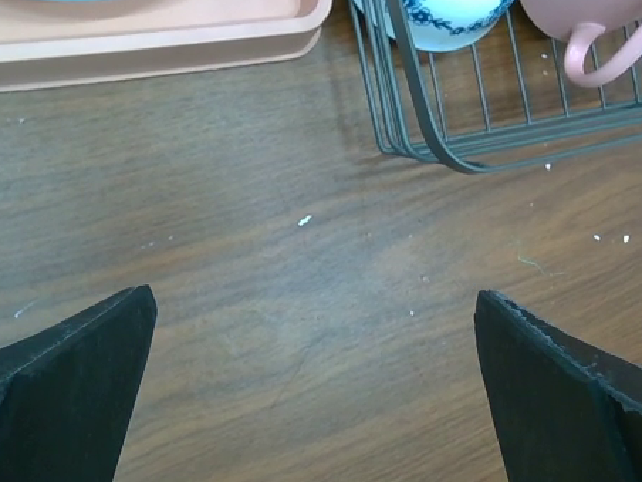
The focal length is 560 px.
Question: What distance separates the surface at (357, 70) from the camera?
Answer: Roughly 319 mm.

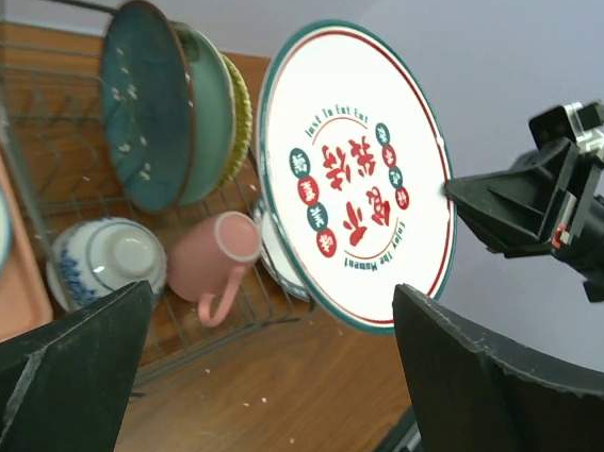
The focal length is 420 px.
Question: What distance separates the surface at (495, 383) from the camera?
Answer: Roughly 76 mm.

